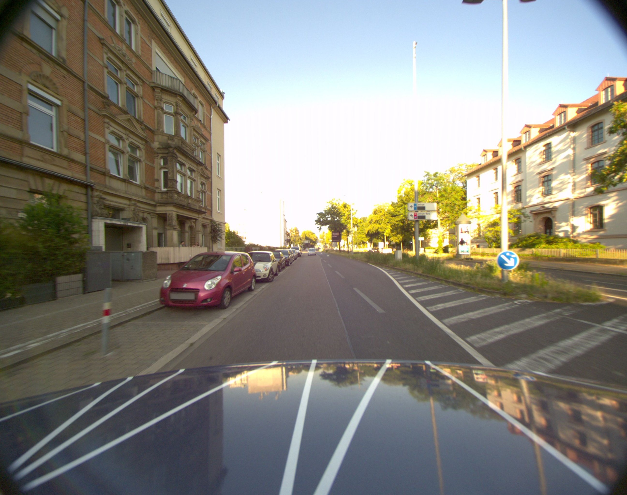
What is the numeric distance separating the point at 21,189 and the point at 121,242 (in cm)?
494

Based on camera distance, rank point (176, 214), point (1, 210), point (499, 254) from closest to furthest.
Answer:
point (1, 210), point (176, 214), point (499, 254)

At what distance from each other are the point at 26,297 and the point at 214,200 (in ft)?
57.8

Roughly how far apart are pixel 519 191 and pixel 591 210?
27.0ft

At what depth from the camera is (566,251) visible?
18.7 metres

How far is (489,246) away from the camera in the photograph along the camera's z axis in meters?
27.2

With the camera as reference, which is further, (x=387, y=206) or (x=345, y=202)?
(x=387, y=206)

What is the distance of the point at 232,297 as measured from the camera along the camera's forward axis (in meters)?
6.22

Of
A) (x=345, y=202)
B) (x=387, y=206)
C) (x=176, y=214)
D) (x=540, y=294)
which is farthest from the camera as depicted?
(x=387, y=206)

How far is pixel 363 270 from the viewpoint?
14.6 m

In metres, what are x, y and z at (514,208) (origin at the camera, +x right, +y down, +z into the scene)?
(26.25, -5.47, 28.91)

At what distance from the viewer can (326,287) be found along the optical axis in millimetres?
9165

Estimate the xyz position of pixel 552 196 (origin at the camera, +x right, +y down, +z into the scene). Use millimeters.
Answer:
(25711, -5773, 23774)

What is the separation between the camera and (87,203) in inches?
384

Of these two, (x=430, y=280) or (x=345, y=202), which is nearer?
(x=430, y=280)

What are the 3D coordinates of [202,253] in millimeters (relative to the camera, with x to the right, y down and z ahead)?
(-8687, 287, 17084)

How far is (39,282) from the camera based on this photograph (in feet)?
19.0

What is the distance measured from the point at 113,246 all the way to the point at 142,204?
2.78 meters

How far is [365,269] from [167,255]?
1266 centimetres

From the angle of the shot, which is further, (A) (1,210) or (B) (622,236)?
(B) (622,236)

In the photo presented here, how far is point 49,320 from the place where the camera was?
4.85m

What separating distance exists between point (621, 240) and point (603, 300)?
2264 cm

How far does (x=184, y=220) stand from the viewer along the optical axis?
17051 millimetres
